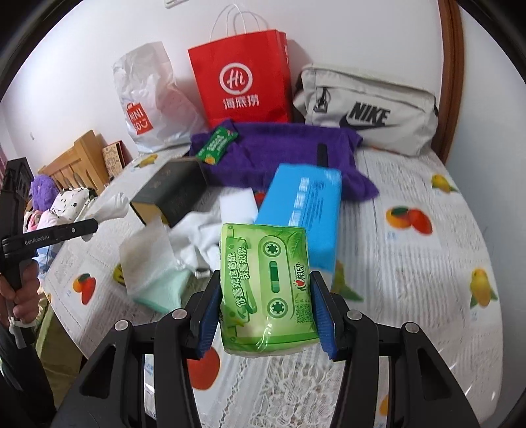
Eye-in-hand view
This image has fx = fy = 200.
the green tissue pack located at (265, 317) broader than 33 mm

Yes

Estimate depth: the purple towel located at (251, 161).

Approx. 38.8 cm

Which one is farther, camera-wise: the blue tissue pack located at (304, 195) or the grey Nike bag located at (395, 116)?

The grey Nike bag

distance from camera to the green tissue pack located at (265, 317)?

Approx. 8.9 cm

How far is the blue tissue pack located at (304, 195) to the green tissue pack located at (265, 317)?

Approx. 15.8 cm

